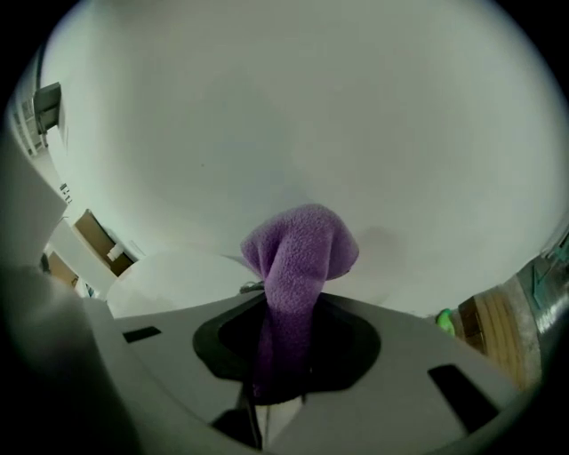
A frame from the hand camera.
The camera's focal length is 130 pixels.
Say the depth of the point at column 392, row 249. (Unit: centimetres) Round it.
12 cm.

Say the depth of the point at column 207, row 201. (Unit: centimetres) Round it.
12 cm.

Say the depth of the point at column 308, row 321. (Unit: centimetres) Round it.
7 cm.

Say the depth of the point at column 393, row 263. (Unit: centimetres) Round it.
13 cm.

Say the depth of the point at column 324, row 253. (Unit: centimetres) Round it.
8 cm.

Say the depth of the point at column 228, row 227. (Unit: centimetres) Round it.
13 cm.

